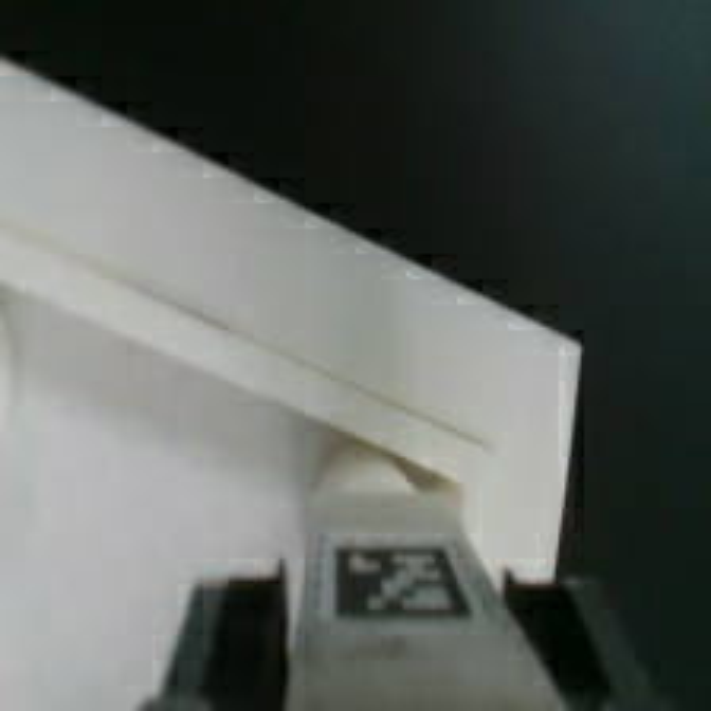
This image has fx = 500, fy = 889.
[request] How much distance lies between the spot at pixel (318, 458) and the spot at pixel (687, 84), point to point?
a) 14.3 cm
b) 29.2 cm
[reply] a) 14.3 cm
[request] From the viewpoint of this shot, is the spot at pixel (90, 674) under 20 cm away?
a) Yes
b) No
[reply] a) Yes
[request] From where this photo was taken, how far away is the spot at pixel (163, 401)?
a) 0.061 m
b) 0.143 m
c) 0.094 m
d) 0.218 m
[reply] b) 0.143 m
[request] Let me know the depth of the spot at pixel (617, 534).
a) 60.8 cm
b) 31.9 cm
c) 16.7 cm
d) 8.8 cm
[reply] c) 16.7 cm
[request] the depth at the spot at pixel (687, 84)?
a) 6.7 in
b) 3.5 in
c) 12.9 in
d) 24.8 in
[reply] a) 6.7 in
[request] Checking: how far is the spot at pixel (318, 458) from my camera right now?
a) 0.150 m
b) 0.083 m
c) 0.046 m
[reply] a) 0.150 m
